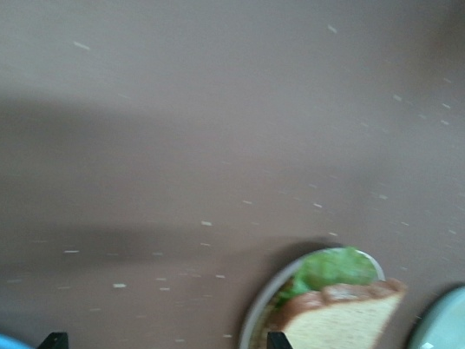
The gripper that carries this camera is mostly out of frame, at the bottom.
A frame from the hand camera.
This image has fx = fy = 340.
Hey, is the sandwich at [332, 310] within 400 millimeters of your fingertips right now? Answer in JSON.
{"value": true}
